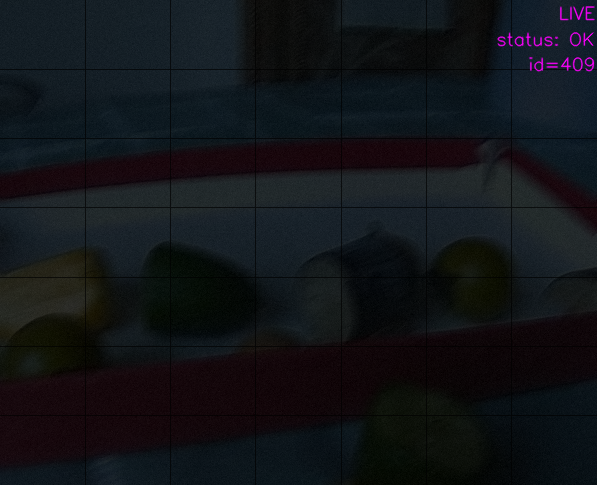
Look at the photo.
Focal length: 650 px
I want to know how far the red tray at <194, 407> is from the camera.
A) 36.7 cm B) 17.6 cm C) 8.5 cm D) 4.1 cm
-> B) 17.6 cm
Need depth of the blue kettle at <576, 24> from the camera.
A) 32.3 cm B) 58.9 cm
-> B) 58.9 cm
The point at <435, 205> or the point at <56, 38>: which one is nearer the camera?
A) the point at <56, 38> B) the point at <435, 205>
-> B) the point at <435, 205>
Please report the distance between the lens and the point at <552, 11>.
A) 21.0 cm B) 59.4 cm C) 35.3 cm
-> B) 59.4 cm
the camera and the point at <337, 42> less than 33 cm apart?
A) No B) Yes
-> A) No
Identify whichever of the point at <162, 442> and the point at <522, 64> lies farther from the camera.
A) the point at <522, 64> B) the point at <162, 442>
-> A) the point at <522, 64>
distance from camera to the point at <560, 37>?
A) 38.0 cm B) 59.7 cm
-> B) 59.7 cm
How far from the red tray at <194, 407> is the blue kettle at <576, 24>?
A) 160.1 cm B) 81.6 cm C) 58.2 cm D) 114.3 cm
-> C) 58.2 cm
